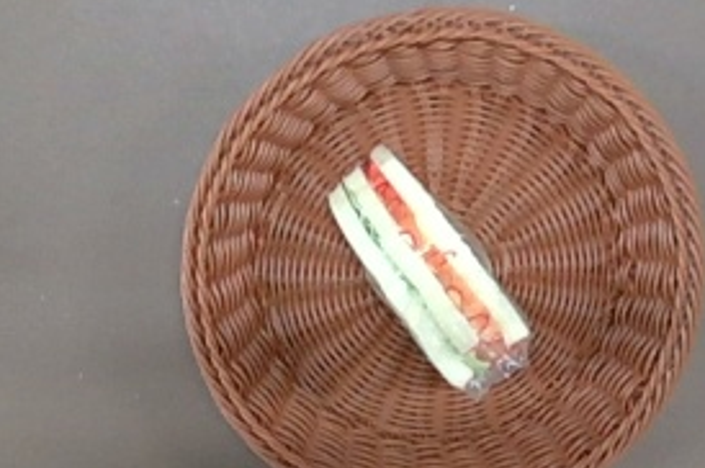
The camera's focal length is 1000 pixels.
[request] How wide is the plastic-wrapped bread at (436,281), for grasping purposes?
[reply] ~5.0 centimeters
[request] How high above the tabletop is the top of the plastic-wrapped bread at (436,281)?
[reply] ~13.0 centimeters
